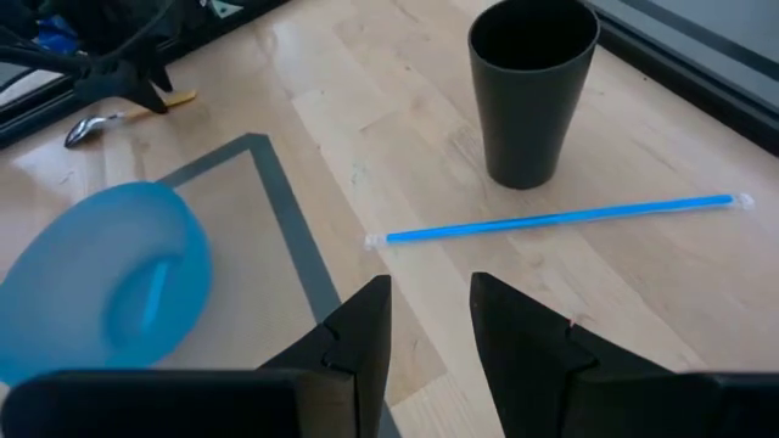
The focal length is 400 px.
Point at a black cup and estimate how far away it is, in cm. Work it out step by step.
Location: (533, 35)
Opposite edges: (476, 94), (579, 94)
Apparent size = 579 - 476 = 103 px
Actual size ≈ 6.4 cm
Distance from the camera = focal length × actual size / apparent size = 400 × 6.4 / 103 = 24.9 cm
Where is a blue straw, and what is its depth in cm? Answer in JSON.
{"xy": [718, 201], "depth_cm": 28.5}
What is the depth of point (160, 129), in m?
0.493
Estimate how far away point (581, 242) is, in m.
0.297
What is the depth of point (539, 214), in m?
0.316
